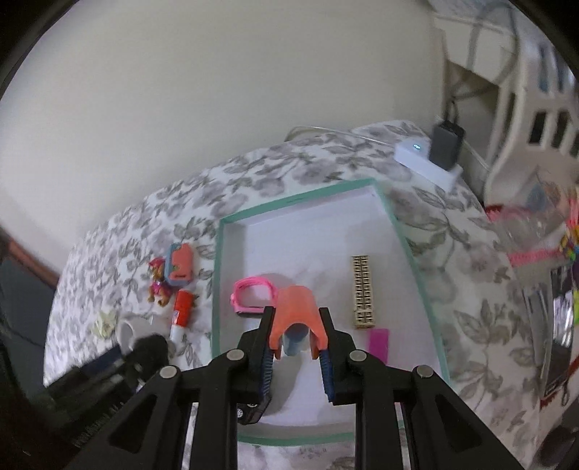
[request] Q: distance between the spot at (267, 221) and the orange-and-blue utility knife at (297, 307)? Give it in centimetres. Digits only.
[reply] 24.1
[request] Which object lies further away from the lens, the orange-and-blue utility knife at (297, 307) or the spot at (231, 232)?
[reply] spot at (231, 232)
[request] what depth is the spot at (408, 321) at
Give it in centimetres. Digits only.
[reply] 20.6
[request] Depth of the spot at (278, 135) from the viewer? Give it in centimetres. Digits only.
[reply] 45.5
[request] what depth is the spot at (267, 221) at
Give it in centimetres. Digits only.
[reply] 32.5
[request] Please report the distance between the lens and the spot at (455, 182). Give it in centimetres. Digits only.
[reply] 26.4
